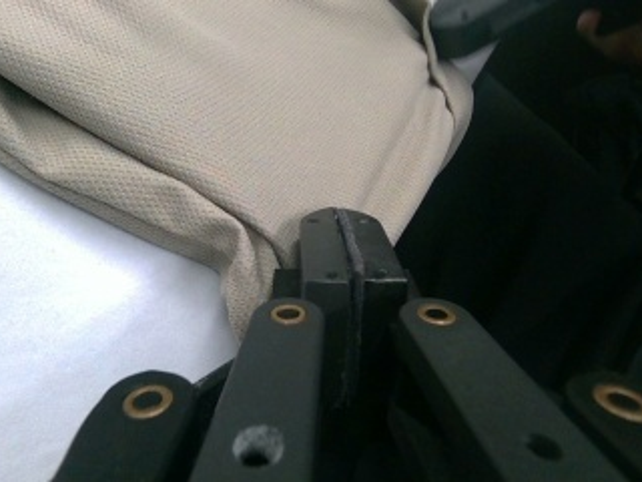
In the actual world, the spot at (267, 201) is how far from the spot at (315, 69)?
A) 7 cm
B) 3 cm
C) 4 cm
A)
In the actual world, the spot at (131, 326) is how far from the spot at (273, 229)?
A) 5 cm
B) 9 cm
A)
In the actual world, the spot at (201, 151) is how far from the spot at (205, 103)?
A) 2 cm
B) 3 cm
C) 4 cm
A)
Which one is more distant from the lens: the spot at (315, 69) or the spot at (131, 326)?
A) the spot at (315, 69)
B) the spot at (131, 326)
A)
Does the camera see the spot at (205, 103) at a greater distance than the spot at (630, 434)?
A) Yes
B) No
A)
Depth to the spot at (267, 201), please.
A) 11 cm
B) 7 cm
A)
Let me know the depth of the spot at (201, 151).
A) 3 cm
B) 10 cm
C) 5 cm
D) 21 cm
B)
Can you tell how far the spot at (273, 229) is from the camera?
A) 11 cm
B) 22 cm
A)
